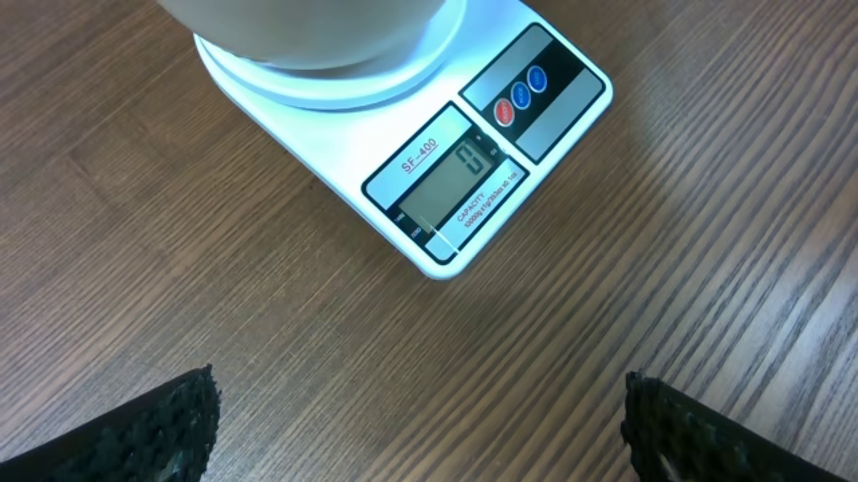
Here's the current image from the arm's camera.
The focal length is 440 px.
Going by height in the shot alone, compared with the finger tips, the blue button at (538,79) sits higher.
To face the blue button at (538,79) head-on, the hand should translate 0.059 m right and 0.048 m up.
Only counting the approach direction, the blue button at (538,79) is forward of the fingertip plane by 0.178 m.
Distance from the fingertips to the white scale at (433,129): 0.152 m.
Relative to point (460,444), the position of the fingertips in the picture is higher.
